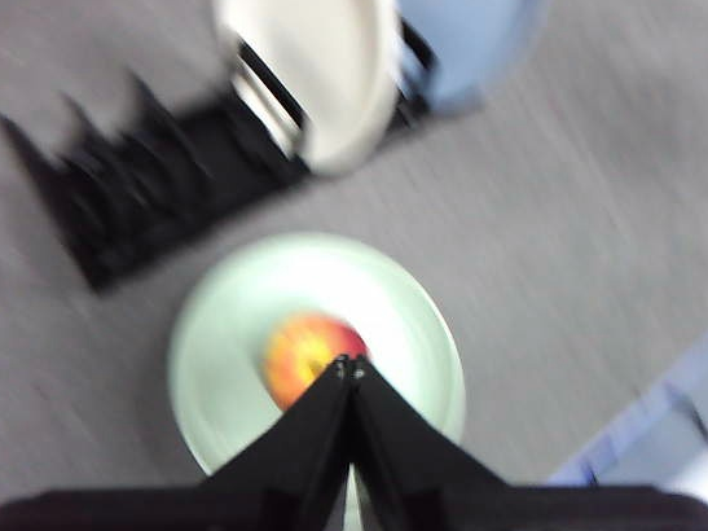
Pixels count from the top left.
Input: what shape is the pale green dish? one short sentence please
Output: the pale green dish is round.
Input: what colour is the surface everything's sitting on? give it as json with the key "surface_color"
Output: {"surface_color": "grey"}
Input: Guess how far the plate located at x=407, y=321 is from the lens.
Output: 451 mm.
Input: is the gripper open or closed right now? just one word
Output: closed
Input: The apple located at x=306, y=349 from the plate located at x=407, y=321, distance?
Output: 97 mm.
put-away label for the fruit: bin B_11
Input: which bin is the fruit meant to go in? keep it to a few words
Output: bin B_11
